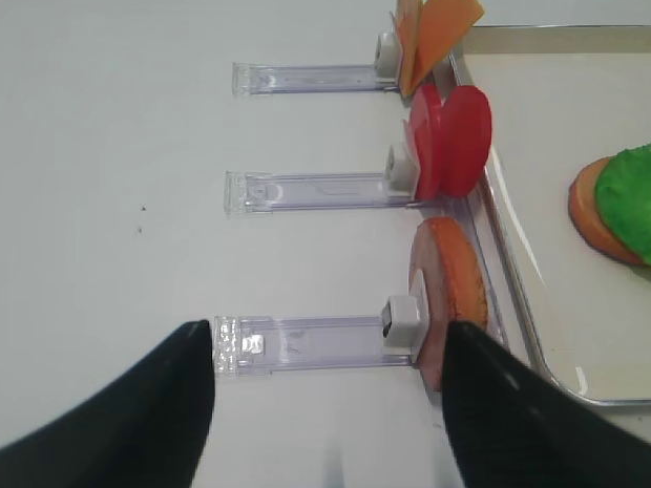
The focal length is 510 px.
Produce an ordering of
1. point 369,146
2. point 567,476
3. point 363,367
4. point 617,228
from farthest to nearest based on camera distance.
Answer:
1. point 369,146
2. point 617,228
3. point 363,367
4. point 567,476

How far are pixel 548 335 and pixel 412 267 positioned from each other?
0.103 metres

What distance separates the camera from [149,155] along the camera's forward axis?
16.68 inches

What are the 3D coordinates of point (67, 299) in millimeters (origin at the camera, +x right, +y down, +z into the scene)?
(-173, 37, 350)

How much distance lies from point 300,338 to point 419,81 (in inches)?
10.04

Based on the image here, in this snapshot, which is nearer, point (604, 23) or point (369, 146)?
point (369, 146)

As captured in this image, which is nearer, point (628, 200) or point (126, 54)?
point (628, 200)

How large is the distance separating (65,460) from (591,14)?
0.634 metres

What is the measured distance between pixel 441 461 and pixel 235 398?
0.409ft

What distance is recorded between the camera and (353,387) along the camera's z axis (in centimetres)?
32.1

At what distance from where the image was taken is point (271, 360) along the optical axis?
0.329 m

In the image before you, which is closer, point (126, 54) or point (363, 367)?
point (363, 367)

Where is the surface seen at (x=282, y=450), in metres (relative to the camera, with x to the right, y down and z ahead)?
(-0.024, 0.118, 0.300)

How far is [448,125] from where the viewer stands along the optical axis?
0.352 m

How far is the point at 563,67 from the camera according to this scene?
0.496m

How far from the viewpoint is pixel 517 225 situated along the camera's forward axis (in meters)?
0.393

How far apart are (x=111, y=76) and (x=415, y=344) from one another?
37.4 cm

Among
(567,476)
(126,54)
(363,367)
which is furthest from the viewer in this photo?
(126,54)

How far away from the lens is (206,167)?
41.7 cm

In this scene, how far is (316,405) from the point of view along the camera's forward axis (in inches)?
12.39

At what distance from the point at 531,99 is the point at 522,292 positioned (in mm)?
212

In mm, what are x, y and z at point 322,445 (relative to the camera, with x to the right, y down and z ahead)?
(-2, 116, 302)

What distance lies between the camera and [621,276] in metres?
0.371
